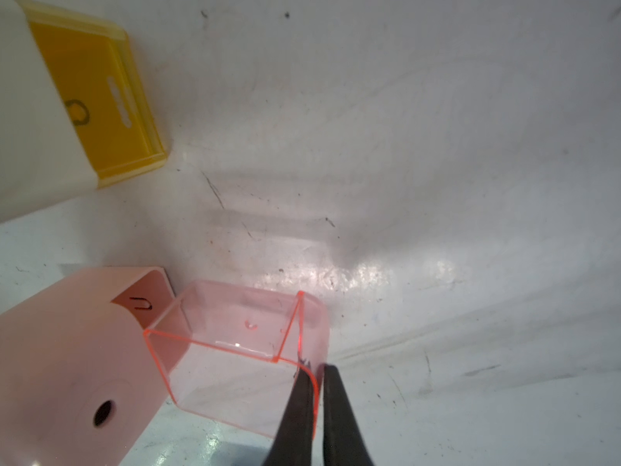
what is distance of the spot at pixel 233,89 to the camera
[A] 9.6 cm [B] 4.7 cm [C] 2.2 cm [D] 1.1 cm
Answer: A
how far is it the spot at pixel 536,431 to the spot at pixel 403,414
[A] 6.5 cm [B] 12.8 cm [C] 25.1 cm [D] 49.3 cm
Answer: A
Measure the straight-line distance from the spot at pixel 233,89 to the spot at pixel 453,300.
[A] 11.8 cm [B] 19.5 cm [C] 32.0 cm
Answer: A
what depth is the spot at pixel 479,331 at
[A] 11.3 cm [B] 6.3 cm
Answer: A
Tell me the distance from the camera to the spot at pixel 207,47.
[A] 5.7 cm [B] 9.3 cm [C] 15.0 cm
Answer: B
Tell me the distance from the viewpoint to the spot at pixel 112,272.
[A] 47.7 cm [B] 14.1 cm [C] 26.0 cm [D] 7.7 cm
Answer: B
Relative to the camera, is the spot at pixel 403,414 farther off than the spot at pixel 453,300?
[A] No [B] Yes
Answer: B
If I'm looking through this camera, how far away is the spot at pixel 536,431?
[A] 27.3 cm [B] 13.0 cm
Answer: B
